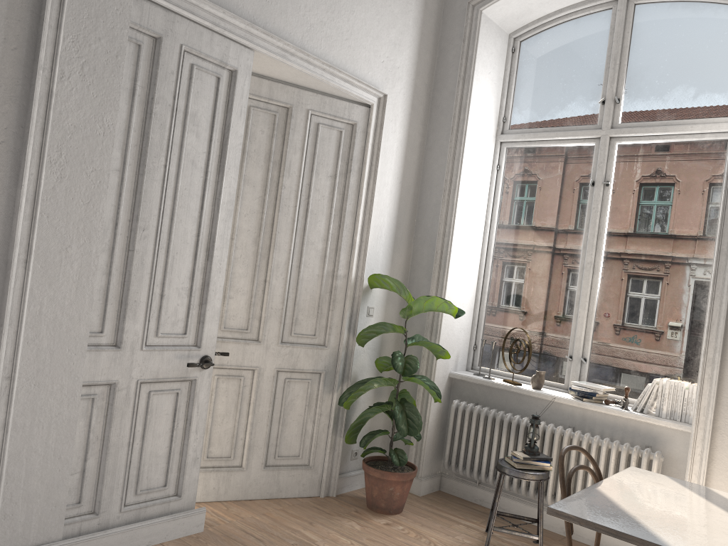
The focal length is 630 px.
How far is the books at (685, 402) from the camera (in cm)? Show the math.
Edge pixels: (686, 381), (684, 422)
Real size ≈ 26.2 cm
Apparent size = √((686 - 684)² + (422 - 381)²) = 41 px
Distance = focal length · real size / apparent size = 630 · 26.2 / 41 = 402.6 cm
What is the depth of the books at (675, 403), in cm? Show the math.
Edge pixels: (677, 380), (674, 420)
Real size ≈ 25.9 cm
Apparent size = √((677 - 674)² + (420 - 380)²) = 40 px
Distance = focal length · real size / apparent size = 630 · 25.9 / 40 = 407.9 cm
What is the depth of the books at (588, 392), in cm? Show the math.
Edge pixels: (568, 390), (607, 397)
Real size ≈ 27.5 cm
Apparent size = √((607 - 568)² + (397 - 390)²) = 40 px
Distance = focal length · real size / apparent size = 630 · 27.5 / 40 = 433.1 cm
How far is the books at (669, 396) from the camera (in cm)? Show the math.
Edge pixels: (672, 379), (668, 419)
Real size ≈ 25.7 cm
Apparent size = √((672 - 668)² + (419 - 379)²) = 40 px
Distance = focal length · real size / apparent size = 630 · 25.7 / 40 = 404.8 cm
